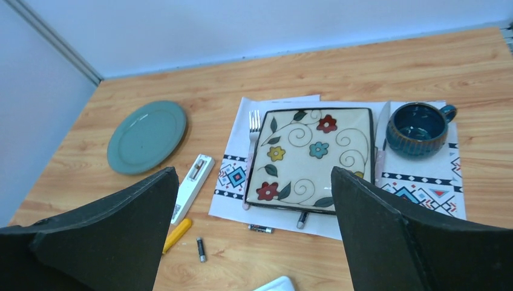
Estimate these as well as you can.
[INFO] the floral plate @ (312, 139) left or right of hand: Right
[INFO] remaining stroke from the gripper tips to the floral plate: 9.6 inches
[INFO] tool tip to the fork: 16.4 inches
